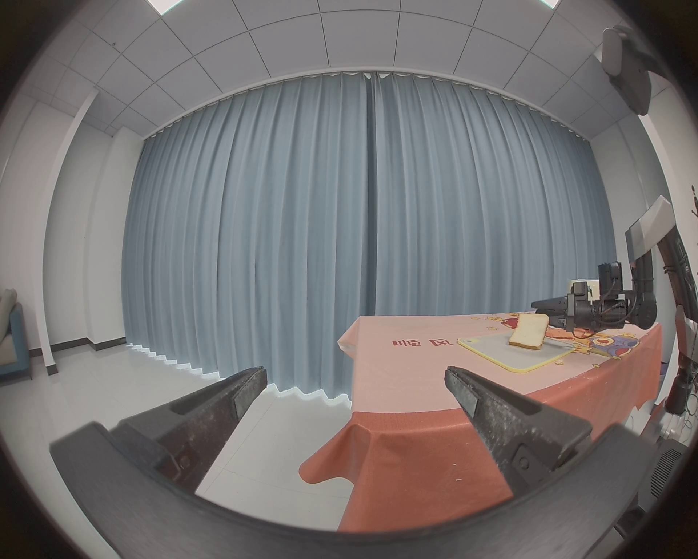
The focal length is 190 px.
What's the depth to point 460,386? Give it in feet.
0.3ft
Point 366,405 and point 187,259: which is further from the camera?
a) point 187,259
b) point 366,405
a) point 187,259
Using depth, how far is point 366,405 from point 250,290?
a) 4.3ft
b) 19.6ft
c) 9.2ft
a) 4.3ft
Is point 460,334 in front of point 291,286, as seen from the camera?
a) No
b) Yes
b) Yes
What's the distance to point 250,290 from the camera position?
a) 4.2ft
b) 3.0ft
a) 4.2ft
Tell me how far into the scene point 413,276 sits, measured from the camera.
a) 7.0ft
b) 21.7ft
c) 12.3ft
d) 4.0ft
d) 4.0ft
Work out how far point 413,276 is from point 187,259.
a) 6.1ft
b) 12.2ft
a) 6.1ft
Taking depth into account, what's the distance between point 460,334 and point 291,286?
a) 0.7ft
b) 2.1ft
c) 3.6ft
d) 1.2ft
c) 3.6ft
